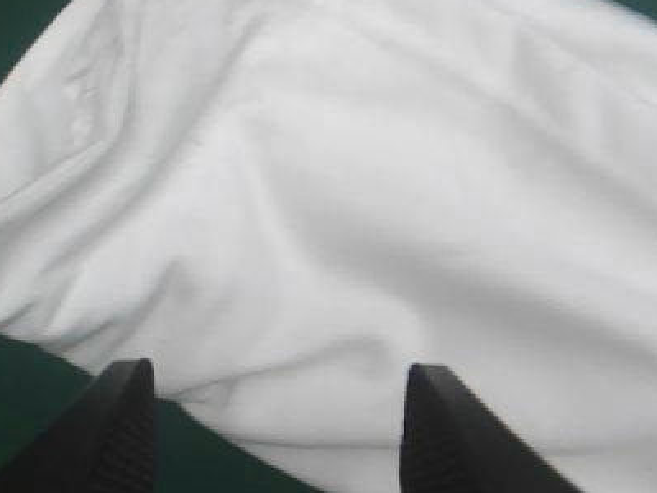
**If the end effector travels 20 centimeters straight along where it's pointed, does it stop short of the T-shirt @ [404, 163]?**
No.

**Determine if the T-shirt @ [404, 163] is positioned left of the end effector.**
No.

